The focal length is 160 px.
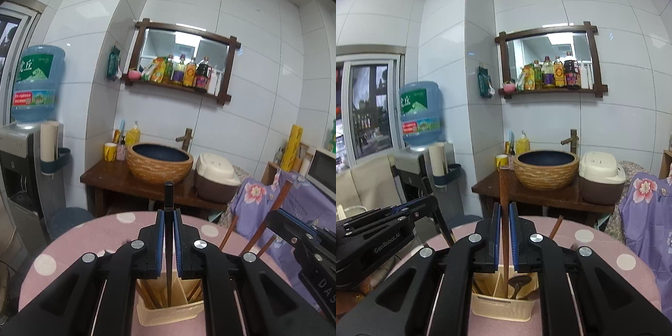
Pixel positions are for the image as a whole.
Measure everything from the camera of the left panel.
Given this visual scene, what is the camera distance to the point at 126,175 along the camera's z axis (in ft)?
2.844

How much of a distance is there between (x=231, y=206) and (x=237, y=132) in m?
0.598

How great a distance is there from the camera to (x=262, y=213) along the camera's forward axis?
719 millimetres

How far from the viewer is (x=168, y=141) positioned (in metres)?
1.136

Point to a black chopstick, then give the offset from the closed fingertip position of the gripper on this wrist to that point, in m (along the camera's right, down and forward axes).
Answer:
(169,206), offset (0.000, -0.010, -0.013)

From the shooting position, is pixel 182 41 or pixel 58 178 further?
pixel 182 41

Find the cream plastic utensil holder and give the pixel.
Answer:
(168,313)

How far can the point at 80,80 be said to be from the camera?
628 mm

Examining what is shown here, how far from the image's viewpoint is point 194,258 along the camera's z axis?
0.067 meters

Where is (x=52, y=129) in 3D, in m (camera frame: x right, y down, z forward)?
(-0.479, -0.165, 0.516)

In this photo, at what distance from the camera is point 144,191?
747mm

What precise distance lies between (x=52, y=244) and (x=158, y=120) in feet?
3.202

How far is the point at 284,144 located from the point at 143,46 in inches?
54.24

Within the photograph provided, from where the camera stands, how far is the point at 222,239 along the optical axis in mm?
517

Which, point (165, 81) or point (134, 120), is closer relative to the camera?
point (165, 81)

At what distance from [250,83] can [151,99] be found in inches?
29.71

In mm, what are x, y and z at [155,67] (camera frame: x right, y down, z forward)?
(-84, -654, 884)

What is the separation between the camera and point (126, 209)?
0.946 metres

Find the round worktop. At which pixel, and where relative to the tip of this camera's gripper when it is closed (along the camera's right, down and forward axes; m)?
(70, 248), offset (-0.279, 0.185, 0.216)

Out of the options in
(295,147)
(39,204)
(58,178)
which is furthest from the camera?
(295,147)
